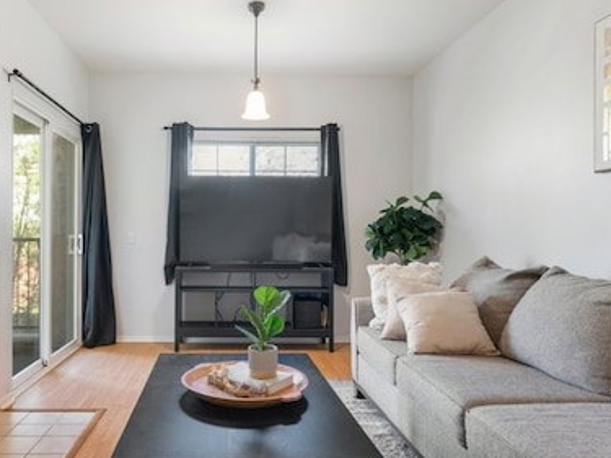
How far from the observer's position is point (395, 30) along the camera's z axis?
403 cm

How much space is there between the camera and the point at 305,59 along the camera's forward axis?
457 centimetres

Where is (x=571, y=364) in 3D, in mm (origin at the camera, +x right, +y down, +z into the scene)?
(1033, 540, 2148)

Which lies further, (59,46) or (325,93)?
(325,93)

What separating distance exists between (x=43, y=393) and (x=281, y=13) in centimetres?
305

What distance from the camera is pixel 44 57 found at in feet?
11.6

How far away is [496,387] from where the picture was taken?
207cm

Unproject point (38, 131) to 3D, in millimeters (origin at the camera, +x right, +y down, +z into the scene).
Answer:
(-2010, -736, 3606)

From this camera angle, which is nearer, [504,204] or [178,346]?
[504,204]

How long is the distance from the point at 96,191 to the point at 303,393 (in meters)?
3.22

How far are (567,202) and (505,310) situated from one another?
711 millimetres

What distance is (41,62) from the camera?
3.47 meters

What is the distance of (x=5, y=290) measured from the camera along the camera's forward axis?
290 centimetres

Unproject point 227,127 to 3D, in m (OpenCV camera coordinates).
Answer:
(-0.78, -0.97, 4.89)

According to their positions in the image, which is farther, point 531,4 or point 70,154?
point 70,154

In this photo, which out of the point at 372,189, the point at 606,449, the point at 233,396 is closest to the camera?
the point at 606,449

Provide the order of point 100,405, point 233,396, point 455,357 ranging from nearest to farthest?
point 233,396
point 455,357
point 100,405

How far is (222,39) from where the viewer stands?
13.2 ft

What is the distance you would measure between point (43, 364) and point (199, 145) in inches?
96.7

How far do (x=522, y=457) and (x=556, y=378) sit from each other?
78 centimetres

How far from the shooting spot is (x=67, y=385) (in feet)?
10.9

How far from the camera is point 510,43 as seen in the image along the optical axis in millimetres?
3546

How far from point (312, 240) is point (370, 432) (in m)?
2.32
